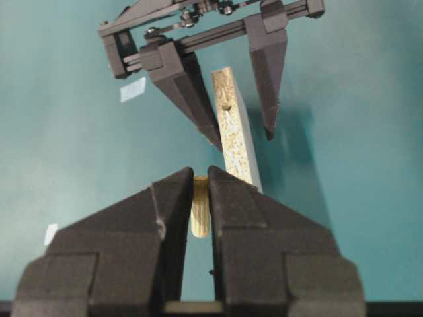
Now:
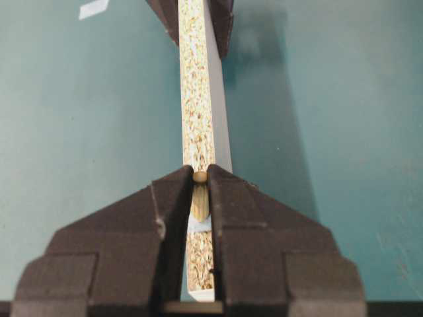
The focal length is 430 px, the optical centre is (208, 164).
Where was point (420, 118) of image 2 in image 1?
out of view
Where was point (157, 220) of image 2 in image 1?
on the gripper
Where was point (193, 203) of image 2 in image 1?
moved
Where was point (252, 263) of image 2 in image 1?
on the gripper
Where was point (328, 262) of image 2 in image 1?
on the gripper
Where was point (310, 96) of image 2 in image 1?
[339, 189]
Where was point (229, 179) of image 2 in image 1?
on the gripper
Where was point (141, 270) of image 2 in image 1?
on the gripper
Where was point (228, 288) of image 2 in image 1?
on the gripper
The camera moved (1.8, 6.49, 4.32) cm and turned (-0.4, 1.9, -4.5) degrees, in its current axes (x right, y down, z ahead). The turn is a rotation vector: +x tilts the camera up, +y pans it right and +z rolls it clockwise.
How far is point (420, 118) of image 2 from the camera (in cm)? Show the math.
In image 1: out of view, so can't triangulate
Depth ≈ 24.5 cm
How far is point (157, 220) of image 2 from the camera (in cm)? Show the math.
In image 1: it moves with the camera, so can't triangulate
Depth ≈ 10.1 cm
